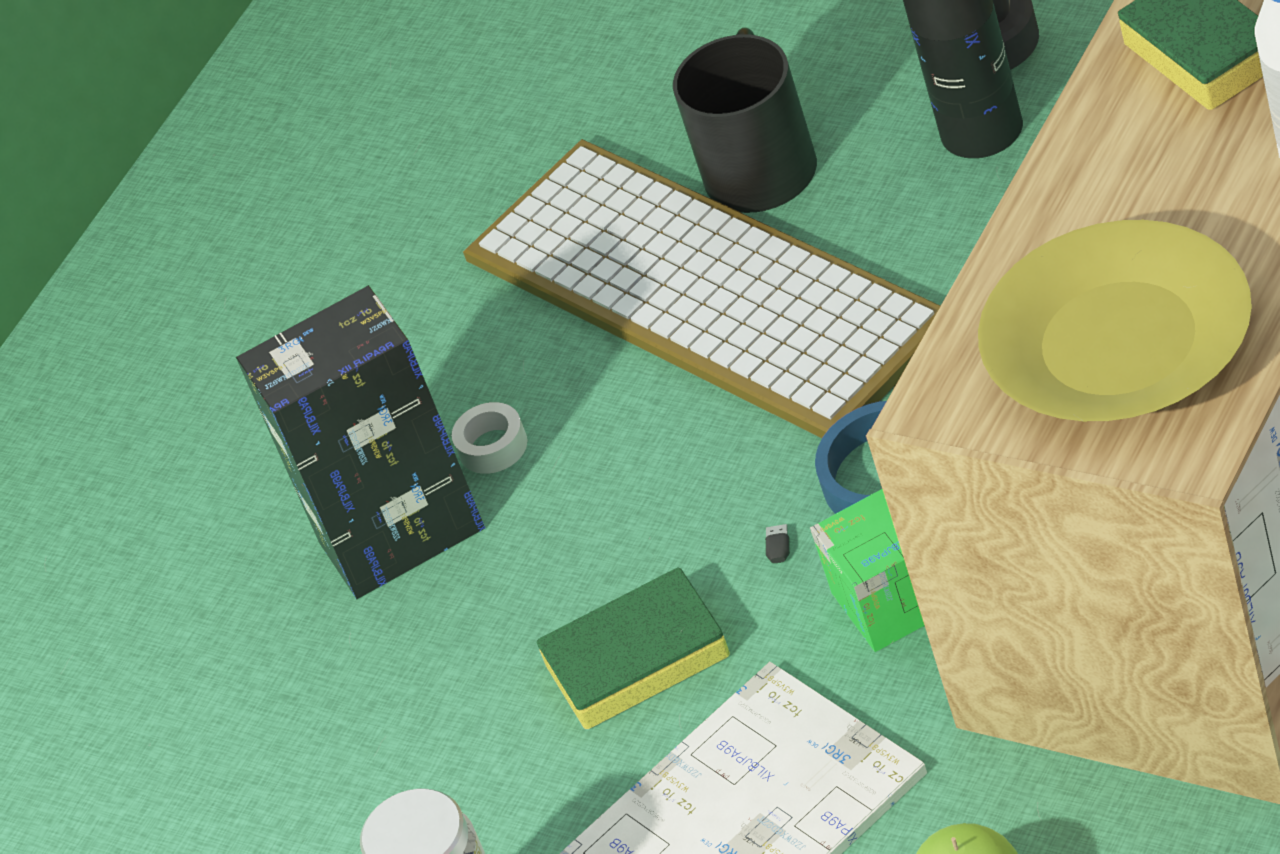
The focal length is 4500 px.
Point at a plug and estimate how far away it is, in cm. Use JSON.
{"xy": [777, 543], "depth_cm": 297.3}
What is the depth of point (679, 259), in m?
3.17
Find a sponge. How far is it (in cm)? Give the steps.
Position in the image: (633, 648)
Opposite edges: (559, 685), (707, 609)
Size in pixels = sqrt((707 - 559)^2 + (685 - 609)^2) = 166 px
True size ≈ 10.8 cm
Depth = focal length * true size / size in pixels = 4500 * 10.8 / 166 = 292.8 cm
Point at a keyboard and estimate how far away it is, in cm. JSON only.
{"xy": [706, 288], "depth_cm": 314.1}
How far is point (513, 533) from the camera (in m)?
3.05
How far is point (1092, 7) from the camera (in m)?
3.26
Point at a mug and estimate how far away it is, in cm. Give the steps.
Position in the image: (745, 122)
Opposite edges: (718, 39), (772, 208)
Size in pixels = sqrt((772 - 718)^2 + (208 - 39)^2) = 177 px
True size ≈ 12.6 cm
Depth = focal length * true size / size in pixels = 4500 * 12.6 / 177 = 320.3 cm
